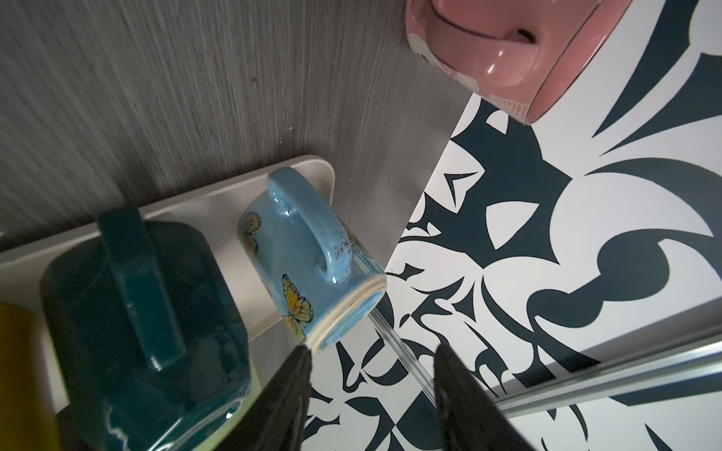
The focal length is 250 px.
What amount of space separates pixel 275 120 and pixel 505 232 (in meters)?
0.429

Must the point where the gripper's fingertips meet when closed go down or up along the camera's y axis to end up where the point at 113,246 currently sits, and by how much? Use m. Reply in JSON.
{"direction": "up", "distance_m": 0.038}

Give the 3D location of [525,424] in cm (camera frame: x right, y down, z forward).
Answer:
(36.1, 45.5, 58.8)

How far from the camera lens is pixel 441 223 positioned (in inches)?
21.85

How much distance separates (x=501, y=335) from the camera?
1.817ft

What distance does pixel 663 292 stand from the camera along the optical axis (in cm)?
33.1

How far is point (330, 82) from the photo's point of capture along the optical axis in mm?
191

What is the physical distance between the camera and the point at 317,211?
0.159 m

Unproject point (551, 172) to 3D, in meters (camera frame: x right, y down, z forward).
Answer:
(0.267, -0.059, 0.373)

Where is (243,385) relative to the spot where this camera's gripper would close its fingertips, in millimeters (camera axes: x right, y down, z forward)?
(-70, 38, 47)

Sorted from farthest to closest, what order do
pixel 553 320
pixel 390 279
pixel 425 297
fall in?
pixel 390 279 → pixel 425 297 → pixel 553 320

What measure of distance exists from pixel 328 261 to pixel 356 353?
0.791 meters

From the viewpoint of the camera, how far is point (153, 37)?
11.3cm

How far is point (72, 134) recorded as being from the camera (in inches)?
4.54

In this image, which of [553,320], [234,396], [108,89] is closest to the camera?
[108,89]

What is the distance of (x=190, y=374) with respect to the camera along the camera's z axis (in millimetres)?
121

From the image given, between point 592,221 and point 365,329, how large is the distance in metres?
0.732

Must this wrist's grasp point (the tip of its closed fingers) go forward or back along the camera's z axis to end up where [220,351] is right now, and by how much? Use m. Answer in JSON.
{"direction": "forward", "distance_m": 0.042}

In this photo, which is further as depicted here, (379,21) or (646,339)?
(646,339)

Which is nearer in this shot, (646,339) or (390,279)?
(646,339)

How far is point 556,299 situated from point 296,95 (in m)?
0.505

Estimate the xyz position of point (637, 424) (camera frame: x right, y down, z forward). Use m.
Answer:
(0.433, 0.318, 0.410)

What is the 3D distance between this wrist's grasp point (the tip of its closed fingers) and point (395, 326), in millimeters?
836

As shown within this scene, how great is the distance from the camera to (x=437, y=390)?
9.0 centimetres

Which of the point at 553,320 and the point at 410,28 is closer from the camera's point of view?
the point at 410,28

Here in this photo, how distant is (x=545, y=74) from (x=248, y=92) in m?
0.172
